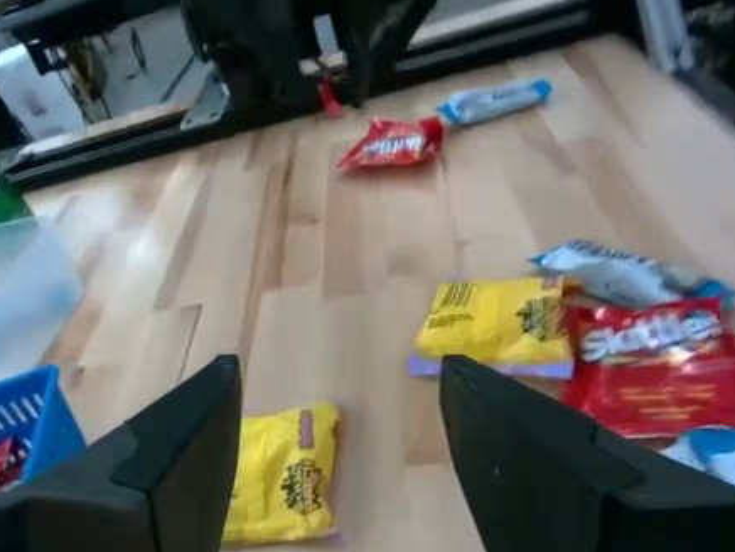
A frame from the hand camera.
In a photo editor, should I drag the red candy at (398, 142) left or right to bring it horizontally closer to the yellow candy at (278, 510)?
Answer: Left
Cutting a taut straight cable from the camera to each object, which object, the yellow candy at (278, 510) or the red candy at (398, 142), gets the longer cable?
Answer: The red candy
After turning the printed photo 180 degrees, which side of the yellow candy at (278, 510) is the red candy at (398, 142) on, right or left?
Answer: Left
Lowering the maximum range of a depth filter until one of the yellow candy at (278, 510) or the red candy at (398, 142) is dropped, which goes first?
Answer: The red candy
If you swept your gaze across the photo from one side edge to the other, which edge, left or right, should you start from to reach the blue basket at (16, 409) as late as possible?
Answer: Right
